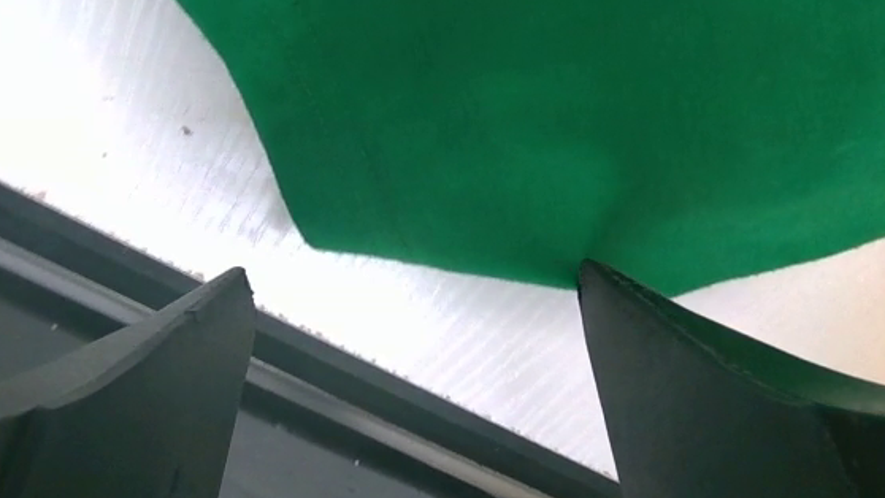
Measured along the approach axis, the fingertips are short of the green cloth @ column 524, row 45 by 2.6 centimetres.
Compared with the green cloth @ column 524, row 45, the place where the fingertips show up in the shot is lower.
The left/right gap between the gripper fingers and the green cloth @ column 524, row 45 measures 2.3 centimetres to the right.
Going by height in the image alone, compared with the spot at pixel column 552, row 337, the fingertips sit higher.
